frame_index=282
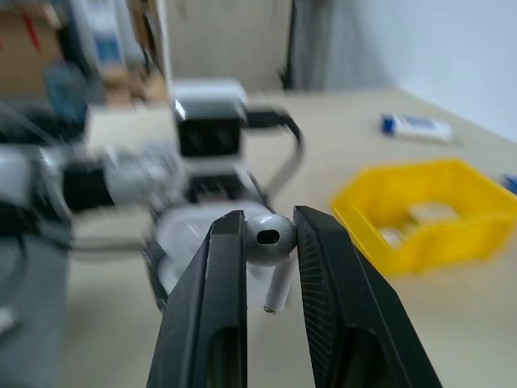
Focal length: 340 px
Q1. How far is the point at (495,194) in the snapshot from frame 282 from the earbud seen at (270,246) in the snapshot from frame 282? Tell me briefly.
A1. Best guess: 422 mm.

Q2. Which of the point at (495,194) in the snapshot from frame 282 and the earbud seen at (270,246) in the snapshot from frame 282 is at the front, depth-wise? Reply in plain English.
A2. The earbud seen at (270,246) in the snapshot from frame 282, I think.

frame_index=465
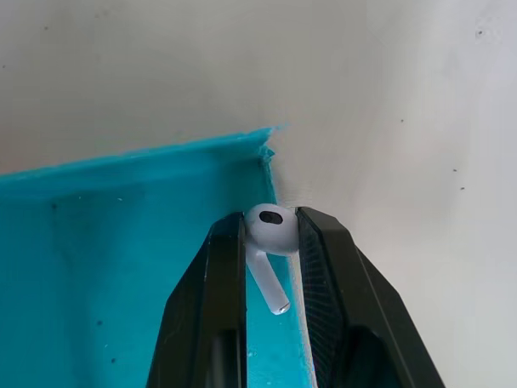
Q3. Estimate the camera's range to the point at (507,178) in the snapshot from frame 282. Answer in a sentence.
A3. I'd say 509 mm.

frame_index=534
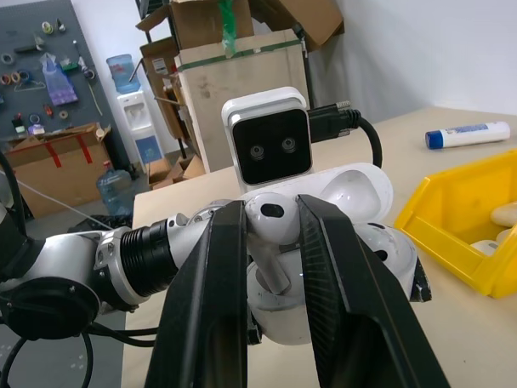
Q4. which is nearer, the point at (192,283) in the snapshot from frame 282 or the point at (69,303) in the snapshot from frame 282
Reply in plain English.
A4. The point at (192,283) in the snapshot from frame 282, I think.

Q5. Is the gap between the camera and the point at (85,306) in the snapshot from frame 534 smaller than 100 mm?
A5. No.

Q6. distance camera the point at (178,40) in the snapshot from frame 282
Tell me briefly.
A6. 1068 mm.

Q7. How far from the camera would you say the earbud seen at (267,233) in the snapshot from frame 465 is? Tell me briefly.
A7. About 95 mm from the camera.

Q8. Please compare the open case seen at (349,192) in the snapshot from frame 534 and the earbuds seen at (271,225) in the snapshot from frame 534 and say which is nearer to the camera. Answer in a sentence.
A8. The earbuds sit closer.

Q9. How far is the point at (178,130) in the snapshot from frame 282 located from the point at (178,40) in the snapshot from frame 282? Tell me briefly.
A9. About 994 mm, straight-line.

